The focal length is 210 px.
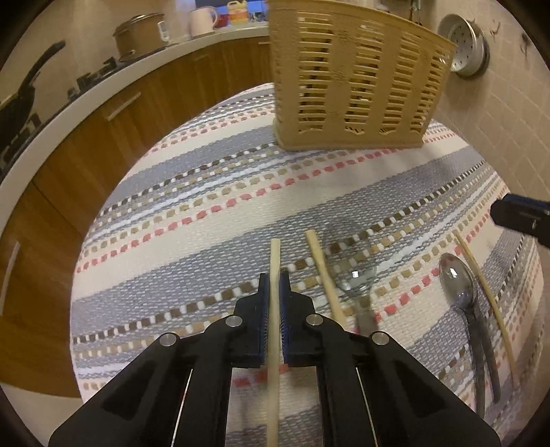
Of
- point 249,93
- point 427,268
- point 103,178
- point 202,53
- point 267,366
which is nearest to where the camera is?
point 267,366

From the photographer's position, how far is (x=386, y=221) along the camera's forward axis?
152 mm

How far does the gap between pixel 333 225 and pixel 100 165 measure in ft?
1.671

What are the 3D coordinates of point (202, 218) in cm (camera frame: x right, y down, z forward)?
(-5.8, -0.8, 16.2)

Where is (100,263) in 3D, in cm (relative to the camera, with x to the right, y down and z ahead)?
(-16.0, 3.2, 14.2)

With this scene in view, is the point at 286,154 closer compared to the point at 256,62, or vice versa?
the point at 286,154

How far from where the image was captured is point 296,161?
0.624 feet

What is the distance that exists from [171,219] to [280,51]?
0.527ft

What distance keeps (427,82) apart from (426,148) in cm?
9.7

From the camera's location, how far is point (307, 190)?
0.562 feet

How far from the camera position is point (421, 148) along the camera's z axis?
20.5cm

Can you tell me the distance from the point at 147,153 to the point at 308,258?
0.739ft

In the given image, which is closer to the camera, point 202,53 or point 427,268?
point 427,268

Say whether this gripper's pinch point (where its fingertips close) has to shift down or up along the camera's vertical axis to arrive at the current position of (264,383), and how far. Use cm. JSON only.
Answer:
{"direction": "down", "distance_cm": 5.6}

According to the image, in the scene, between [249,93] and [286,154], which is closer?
[286,154]

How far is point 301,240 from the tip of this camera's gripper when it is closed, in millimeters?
37

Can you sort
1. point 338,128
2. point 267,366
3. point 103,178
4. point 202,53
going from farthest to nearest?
point 202,53 > point 103,178 > point 338,128 > point 267,366

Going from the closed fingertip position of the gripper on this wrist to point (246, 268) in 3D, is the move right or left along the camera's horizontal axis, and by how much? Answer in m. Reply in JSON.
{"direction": "left", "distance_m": 0.019}

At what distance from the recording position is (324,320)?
8.1cm

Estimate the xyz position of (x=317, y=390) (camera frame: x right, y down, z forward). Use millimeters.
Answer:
(24, 95, 95)

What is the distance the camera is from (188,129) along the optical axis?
235 millimetres

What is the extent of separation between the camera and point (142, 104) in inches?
17.18

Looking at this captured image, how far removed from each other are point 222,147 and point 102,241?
0.159 m

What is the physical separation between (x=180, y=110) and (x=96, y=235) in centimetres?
66.5

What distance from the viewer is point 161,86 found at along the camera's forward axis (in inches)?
19.21

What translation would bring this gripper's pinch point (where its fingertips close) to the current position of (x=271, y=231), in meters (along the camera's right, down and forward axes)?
(-0.003, -0.032, 0.022)

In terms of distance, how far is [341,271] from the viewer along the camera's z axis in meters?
0.134
